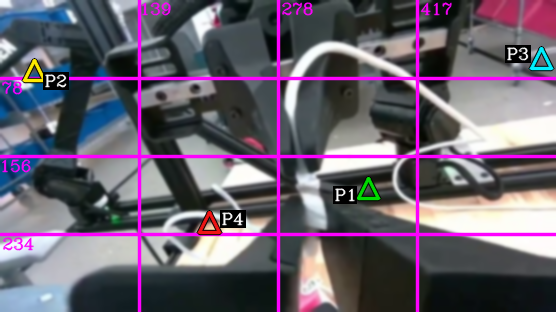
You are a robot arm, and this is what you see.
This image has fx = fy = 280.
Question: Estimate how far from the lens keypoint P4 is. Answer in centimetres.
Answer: ~48.1 cm.

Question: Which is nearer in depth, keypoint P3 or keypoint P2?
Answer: Keypoint P3.

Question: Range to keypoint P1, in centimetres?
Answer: ~39.8 cm.

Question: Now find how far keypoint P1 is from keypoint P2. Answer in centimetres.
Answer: ~384.9 cm.

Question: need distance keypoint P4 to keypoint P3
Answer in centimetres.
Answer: ~323.3 cm.

